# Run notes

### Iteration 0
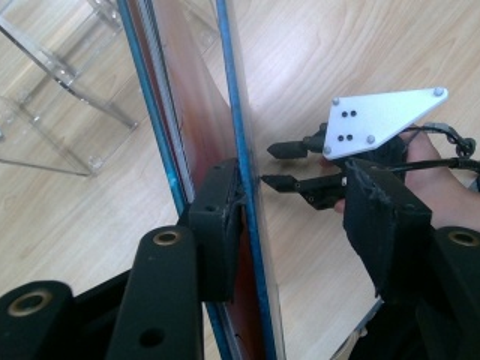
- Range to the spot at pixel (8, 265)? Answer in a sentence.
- Its depth is about 41 cm.
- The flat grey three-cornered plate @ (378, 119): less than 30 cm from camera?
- Yes
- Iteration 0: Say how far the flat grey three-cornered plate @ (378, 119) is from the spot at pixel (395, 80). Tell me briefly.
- roughly 19 cm
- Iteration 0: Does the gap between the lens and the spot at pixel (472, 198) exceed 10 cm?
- Yes

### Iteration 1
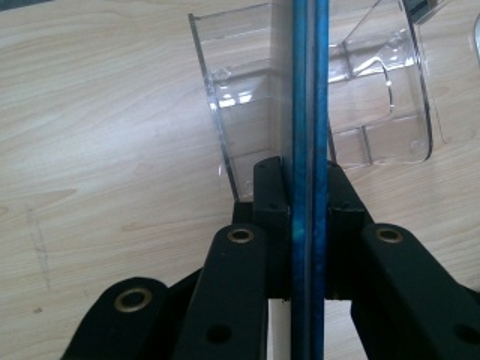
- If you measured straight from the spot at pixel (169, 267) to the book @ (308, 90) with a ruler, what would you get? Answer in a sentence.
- It's about 32 cm.
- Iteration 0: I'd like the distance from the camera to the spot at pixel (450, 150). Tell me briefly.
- 37 cm from the camera.
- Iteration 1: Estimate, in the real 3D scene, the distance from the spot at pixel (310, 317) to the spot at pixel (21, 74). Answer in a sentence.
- It comes to 39 cm.
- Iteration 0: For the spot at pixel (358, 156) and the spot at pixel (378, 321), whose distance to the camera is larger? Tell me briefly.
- Looks like the spot at pixel (378, 321).
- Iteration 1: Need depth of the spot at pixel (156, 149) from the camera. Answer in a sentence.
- The depth is 36 cm.
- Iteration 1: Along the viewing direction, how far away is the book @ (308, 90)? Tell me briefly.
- Somewhere near 8 cm.
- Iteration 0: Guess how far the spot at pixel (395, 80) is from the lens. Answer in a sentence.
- It's 38 cm away.
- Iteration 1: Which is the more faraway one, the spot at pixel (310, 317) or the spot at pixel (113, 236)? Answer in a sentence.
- The spot at pixel (113, 236) is further away.
